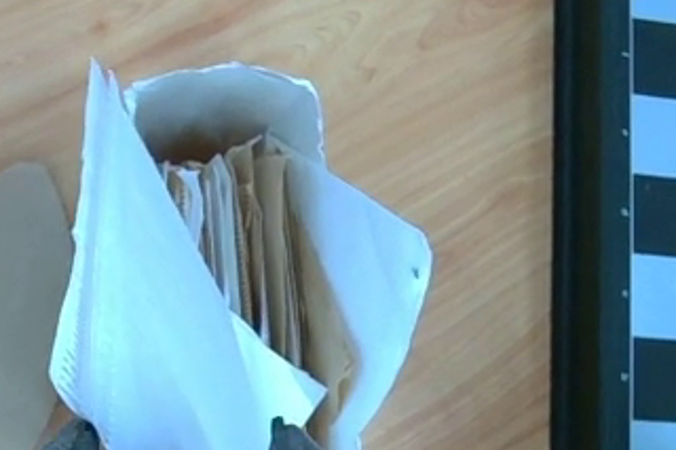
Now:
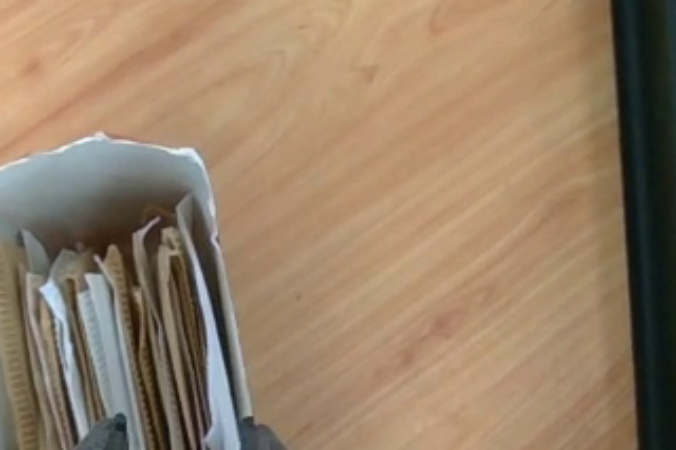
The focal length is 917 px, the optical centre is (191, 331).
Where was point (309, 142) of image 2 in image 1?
hidden
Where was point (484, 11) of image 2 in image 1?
[460, 38]
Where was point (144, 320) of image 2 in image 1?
[251, 207]
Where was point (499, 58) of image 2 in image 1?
[469, 76]
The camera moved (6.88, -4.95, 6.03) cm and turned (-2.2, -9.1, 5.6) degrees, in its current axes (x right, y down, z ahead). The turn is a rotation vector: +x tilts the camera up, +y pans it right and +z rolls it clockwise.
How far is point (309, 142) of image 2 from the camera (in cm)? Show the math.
Same point in image 1: hidden, so can't triangulate
Depth by eye: about 33.6 cm
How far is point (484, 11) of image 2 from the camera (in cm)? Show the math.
Same point in image 1: (460, 38)
Lens distortion: small
Corrected for the turn = (460, 38) rotated by (2.2, 9.1, -5.6) degrees = (597, -55)
Disparity in x = 597 - 484 = 113 px
Pixels from centre = 597 - 191 = 406 px
Depth = (focal length * move right - pixels from centre * move ahead) / disparity = (917 * 6.88 - 406 * 6.03) / 113 = (6308.96 - 2448.18) / 113 = 3860.78 / 113 = 34.2 cm
